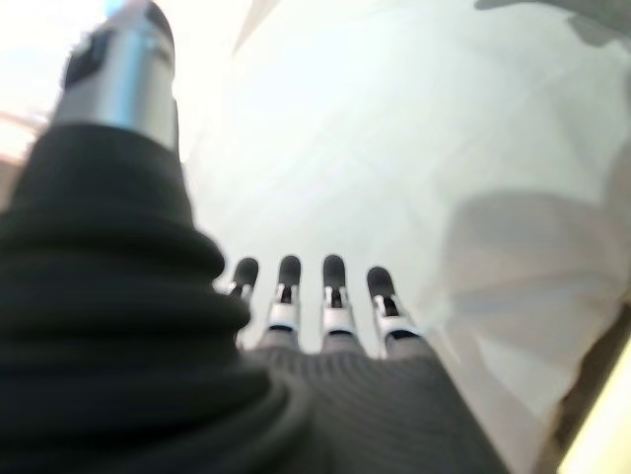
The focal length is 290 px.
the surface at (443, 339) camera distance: 30.2 cm.
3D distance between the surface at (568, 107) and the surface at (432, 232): 17.4 cm.
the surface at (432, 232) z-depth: 32.5 cm.
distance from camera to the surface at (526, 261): 28.4 cm.
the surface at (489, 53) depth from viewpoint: 32.2 cm.
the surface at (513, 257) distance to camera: 28.9 cm.
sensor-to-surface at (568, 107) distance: 28.6 cm.
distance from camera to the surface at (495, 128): 30.9 cm.
